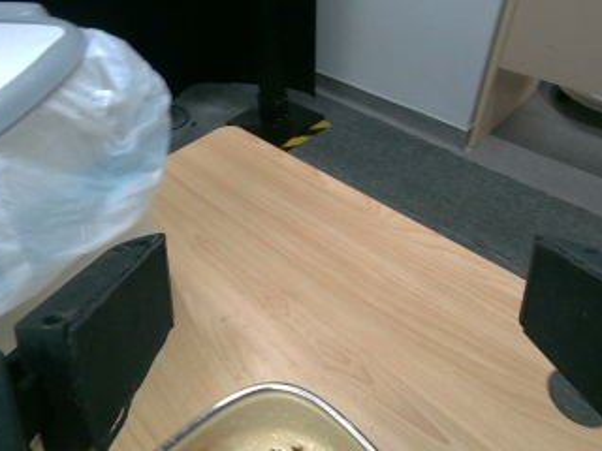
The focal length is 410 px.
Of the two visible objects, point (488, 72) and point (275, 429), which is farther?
point (488, 72)

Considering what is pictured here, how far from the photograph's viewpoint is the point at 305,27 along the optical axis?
146.0 cm

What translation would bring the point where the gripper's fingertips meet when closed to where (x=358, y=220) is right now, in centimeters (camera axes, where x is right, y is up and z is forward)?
(5.7, 1.2, 37.0)

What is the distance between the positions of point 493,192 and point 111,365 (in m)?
1.489

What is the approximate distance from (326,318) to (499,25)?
1.244m

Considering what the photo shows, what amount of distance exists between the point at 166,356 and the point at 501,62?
1378mm

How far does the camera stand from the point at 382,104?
1720mm

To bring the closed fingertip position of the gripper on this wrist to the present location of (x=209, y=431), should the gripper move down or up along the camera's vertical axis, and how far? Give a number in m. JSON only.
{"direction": "down", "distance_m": 0.099}

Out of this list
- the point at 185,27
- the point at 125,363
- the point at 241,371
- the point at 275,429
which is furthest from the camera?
the point at 185,27

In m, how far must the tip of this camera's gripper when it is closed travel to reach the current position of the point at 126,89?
0.205

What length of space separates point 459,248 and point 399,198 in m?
0.973

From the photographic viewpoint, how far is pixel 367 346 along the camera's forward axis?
36.9 cm

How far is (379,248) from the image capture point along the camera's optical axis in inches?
17.69

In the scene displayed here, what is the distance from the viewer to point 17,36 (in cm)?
25.6

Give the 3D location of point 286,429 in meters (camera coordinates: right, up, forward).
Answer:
(-0.008, -0.111, 0.221)

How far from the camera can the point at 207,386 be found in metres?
0.350

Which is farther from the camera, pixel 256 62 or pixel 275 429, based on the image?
pixel 256 62

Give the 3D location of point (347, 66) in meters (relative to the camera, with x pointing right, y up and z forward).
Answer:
(0.199, 0.682, 1.747)

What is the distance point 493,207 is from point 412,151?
386 millimetres

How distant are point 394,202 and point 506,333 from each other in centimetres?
104.0

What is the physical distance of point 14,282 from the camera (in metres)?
0.191

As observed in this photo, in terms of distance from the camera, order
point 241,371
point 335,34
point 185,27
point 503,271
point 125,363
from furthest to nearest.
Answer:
point 335,34 → point 185,27 → point 503,271 → point 241,371 → point 125,363

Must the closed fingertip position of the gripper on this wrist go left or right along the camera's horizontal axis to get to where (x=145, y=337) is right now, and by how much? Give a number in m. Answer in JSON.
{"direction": "left", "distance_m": 0.042}

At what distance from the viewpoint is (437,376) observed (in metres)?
0.346

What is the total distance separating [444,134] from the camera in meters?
1.590

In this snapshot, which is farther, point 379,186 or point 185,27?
point 185,27

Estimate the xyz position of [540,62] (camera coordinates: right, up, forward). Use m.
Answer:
(0.735, 0.499, 1.227)
